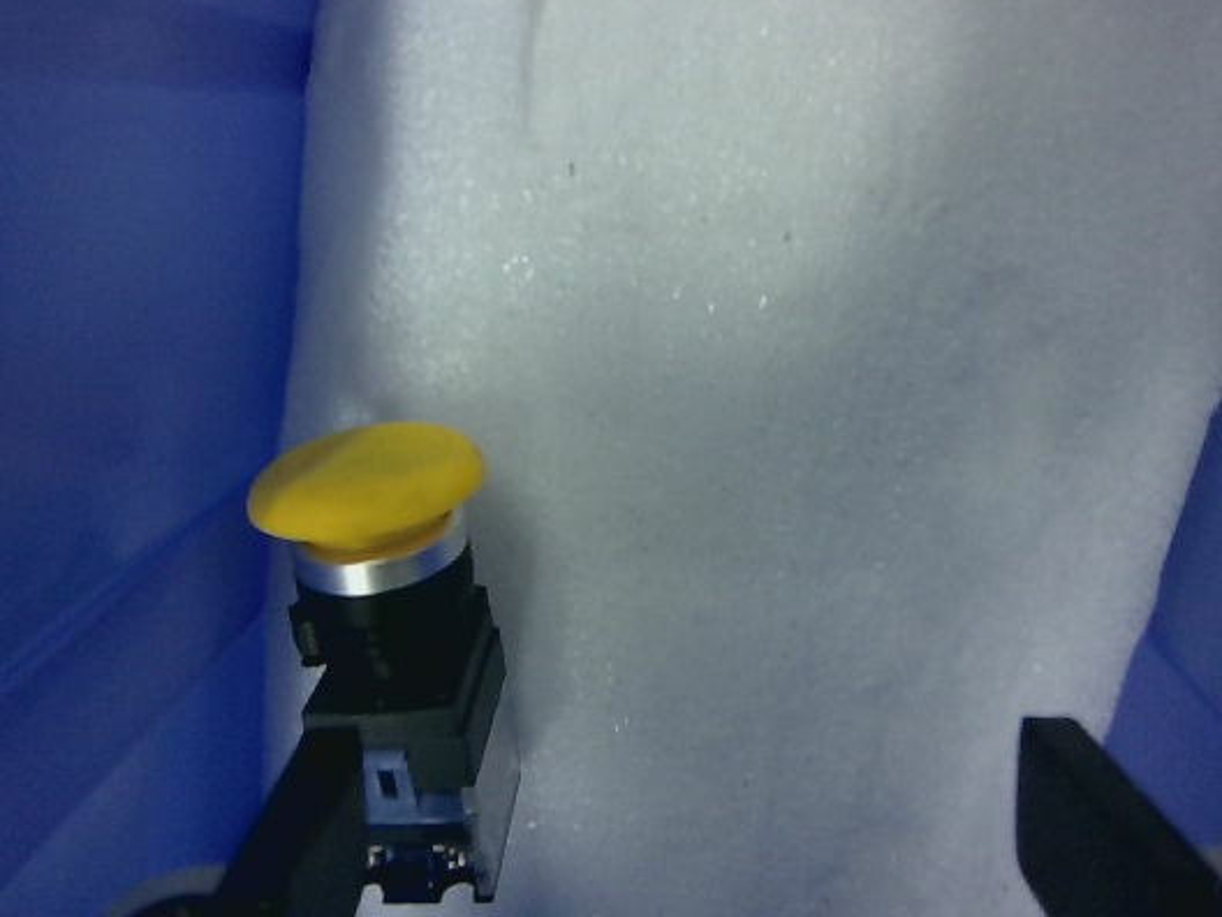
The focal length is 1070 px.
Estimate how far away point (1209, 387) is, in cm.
19.0
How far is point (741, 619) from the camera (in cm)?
20.7
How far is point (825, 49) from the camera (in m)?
0.185
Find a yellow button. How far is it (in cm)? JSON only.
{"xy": [369, 494], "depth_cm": 17.3}
